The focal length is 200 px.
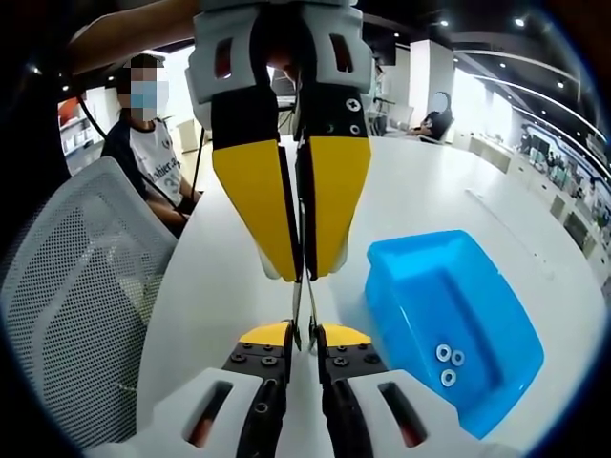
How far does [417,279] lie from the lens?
0.18 m

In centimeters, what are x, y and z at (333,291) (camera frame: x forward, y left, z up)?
(17.9, -2.3, -5.4)

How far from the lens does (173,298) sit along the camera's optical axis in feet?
0.54

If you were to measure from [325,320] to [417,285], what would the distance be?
3.88 inches

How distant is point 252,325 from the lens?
0.493ft

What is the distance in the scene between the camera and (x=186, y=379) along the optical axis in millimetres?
104

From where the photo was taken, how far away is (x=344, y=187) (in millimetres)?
61

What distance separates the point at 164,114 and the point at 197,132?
891 mm

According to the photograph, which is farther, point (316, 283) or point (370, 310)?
point (316, 283)

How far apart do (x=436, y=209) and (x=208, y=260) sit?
347mm

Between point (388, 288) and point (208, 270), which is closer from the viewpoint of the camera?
point (388, 288)

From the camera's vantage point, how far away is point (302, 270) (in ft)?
0.23

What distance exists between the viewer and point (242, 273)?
0.638 feet

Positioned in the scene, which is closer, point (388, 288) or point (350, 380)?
point (350, 380)

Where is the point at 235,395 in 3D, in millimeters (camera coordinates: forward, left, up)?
(43, 22, -49)

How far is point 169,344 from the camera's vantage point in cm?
12.5

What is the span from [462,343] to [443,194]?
312 mm

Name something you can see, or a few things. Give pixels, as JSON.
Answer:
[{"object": "seated person", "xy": [147, 123]}]
